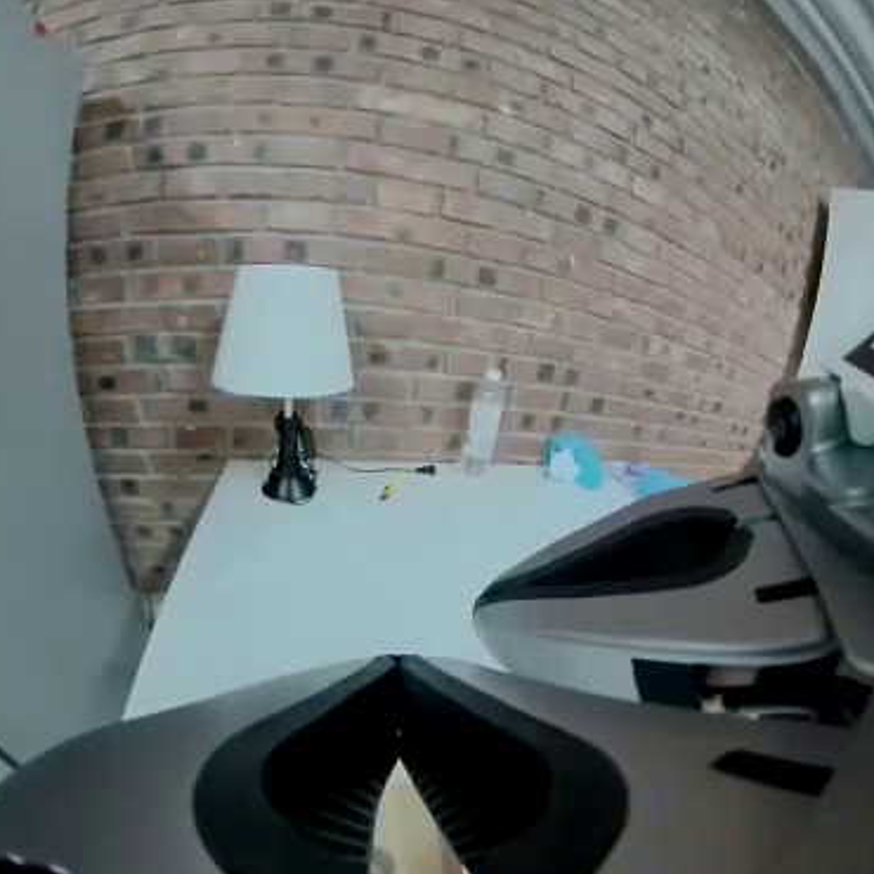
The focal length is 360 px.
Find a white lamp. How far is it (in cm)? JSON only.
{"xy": [284, 367], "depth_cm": 44.8}
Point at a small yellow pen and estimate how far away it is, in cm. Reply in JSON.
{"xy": [386, 492], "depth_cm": 65.2}
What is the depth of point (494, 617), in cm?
11.2
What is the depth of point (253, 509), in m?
0.566
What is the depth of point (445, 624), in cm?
40.1
